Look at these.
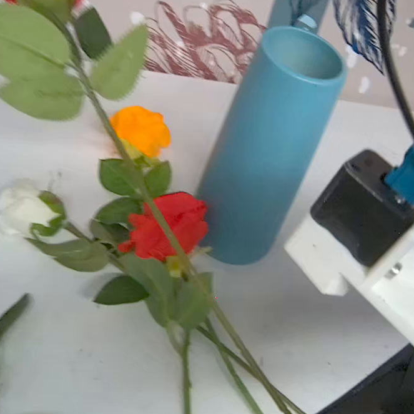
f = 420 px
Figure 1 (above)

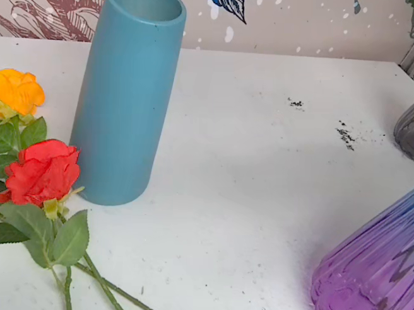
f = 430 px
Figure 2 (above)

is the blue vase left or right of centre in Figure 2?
left
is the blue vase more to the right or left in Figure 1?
right
